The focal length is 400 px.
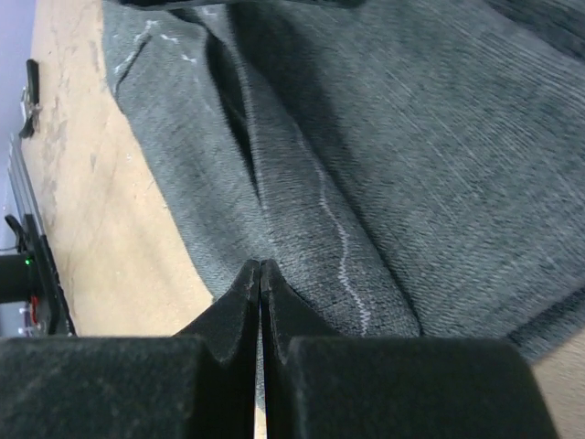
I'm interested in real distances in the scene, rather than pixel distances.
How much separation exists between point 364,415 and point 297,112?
0.13m

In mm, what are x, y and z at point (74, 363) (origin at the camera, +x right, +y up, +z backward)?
(-18, -12, -31)

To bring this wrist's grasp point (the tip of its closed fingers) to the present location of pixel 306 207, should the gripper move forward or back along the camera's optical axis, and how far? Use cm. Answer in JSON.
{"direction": "back", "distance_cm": 2.1}

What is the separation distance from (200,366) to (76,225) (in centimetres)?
41.7

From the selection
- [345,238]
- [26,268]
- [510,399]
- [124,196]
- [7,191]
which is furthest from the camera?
[7,191]

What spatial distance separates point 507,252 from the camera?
9.8 cm

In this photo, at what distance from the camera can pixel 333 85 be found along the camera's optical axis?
0.466 ft

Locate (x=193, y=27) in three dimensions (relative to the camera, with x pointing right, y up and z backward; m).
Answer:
(-0.049, 0.093, -0.192)

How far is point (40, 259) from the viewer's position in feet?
1.58

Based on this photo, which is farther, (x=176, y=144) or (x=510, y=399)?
(x=176, y=144)

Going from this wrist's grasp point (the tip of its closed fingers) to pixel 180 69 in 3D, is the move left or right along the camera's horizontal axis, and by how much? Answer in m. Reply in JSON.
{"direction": "left", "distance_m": 0.045}

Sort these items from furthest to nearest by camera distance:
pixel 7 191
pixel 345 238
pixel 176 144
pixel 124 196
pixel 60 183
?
pixel 7 191 > pixel 60 183 > pixel 124 196 > pixel 176 144 > pixel 345 238

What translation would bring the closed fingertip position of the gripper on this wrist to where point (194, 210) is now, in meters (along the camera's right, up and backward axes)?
(-0.034, 0.022, -0.036)

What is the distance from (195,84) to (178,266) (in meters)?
0.11

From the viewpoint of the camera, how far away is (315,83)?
147 millimetres

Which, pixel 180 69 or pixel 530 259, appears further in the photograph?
pixel 180 69

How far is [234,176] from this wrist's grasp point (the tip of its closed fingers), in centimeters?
4.6

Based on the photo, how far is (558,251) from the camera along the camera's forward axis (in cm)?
8.9

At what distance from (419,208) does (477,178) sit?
18 mm

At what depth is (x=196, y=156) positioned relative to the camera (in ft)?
0.62

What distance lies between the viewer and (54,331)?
0.44 meters

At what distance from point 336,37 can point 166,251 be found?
16.6 cm

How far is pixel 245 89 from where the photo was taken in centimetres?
14.8

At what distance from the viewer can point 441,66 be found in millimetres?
111

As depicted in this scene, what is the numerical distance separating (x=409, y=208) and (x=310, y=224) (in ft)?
0.10

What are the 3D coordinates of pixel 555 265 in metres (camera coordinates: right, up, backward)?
(0.057, -0.010, -0.090)

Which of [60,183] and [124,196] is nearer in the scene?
[124,196]
